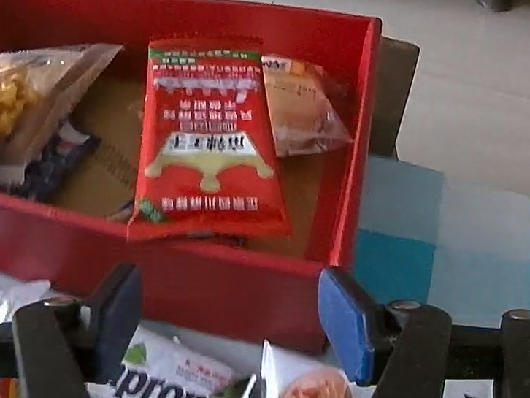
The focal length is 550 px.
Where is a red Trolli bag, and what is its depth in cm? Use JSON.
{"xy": [209, 155], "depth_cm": 22.5}
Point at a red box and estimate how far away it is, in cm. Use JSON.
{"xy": [209, 287], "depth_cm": 20.8}
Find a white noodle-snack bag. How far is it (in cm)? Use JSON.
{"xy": [165, 385], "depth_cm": 21.2}
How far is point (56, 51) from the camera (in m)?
0.322
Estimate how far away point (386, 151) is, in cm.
33.6
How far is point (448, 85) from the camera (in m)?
0.704
